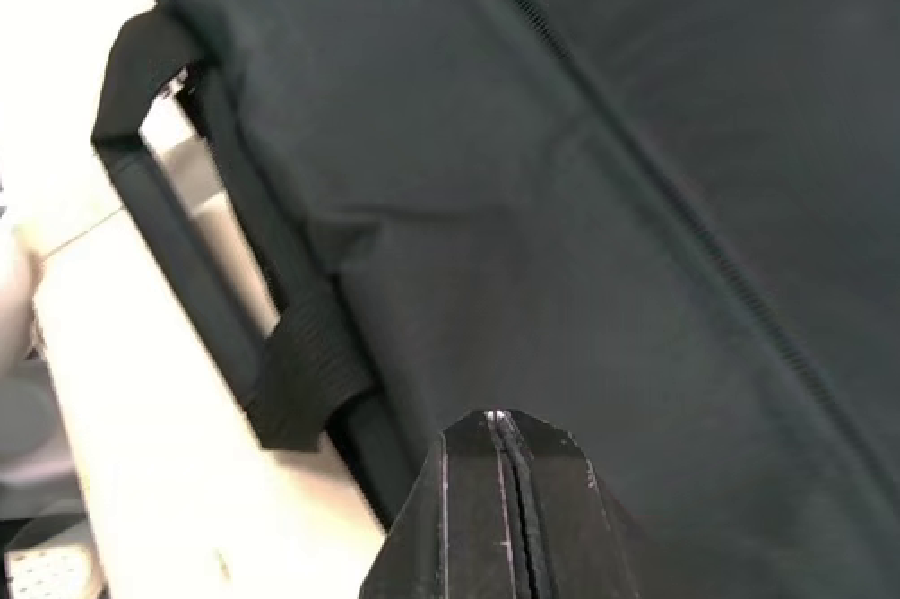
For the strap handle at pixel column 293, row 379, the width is 4.5 centimetres.
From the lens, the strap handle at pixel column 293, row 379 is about 20.1 centimetres away.
